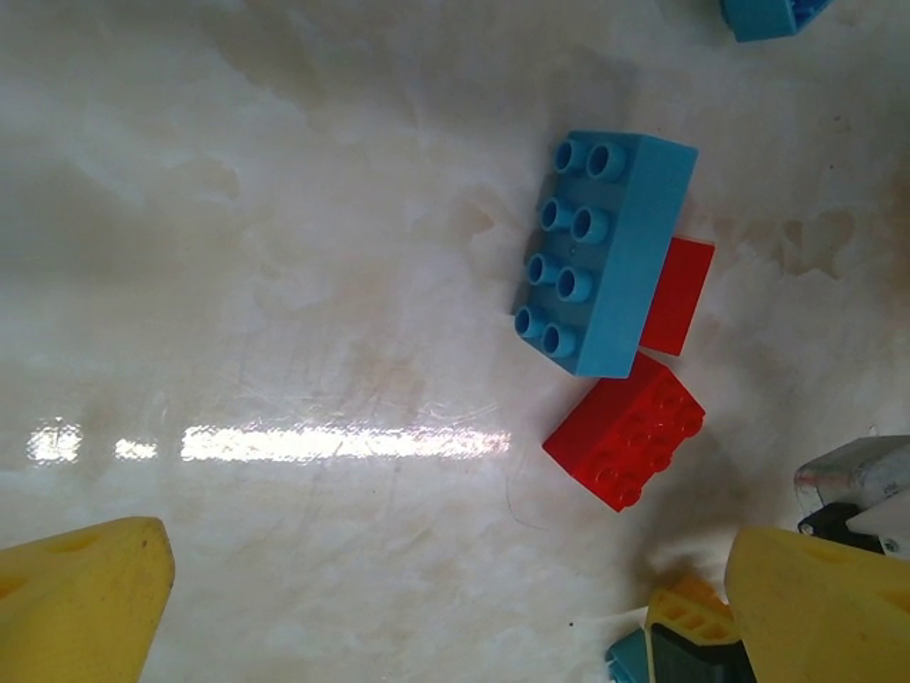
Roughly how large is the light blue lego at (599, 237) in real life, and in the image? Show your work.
Actual span ~ 6.1 cm
Endpoints: (560, 364), (632, 136)
Apparent span = sqrt((632 - 560)**2 + (364 - 136)**2) = 239 px
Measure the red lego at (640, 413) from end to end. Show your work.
Actual span ~ 4.7 cm
Endpoints: (580, 483), (674, 376)
Apparent span = sqrt((674 - 580)**2 + (483 - 376)**2) = 142 px
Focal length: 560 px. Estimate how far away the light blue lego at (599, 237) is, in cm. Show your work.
Depth = focal length * actual span / apparent span = 560 * 6.1 / 239 = 14.3 cm
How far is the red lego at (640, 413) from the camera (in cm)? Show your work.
Depth = focal length * actual span / apparent span = 560 * 4.7 / 142 = 18.5 cm
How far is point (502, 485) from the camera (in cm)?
19.9
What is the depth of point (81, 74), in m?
0.114
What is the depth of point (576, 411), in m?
0.196
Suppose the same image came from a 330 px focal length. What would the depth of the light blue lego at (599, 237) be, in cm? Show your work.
Depth = focal length * actual span / apparent span = 330 * 6.1 / 239 = 8.4 cm
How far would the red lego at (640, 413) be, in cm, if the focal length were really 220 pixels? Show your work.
Depth = focal length * actual span / apparent span = 220 * 4.7 / 142 = 7.3 cm
